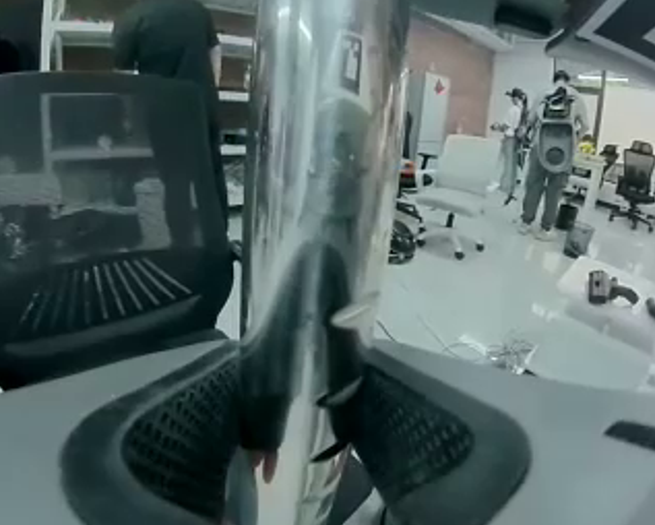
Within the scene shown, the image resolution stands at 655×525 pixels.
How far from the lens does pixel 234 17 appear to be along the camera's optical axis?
2356 mm

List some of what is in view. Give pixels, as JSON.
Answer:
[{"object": "shiny metal wand tube", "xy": [327, 141]}]

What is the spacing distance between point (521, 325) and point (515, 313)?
0.130m

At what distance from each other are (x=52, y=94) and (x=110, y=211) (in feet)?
0.790

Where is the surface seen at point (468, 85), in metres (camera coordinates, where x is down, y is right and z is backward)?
(-3.150, 2.711, -5.022)

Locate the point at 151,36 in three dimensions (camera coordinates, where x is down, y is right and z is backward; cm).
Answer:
(-103.7, -82.3, -108.1)

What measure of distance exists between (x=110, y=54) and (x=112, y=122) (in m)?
2.509

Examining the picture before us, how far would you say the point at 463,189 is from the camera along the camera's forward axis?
8.418 feet

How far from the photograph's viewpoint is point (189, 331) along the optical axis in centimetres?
66.1

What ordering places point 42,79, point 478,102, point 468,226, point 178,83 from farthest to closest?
1. point 478,102
2. point 468,226
3. point 178,83
4. point 42,79

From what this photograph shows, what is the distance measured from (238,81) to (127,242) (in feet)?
9.155

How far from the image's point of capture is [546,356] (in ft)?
4.725

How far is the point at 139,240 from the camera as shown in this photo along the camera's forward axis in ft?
1.691

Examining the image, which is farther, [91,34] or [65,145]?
[91,34]

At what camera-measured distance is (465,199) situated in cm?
243.6

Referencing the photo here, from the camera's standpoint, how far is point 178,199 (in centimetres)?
54.9

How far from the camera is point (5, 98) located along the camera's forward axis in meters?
0.314

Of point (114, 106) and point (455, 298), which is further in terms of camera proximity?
point (455, 298)
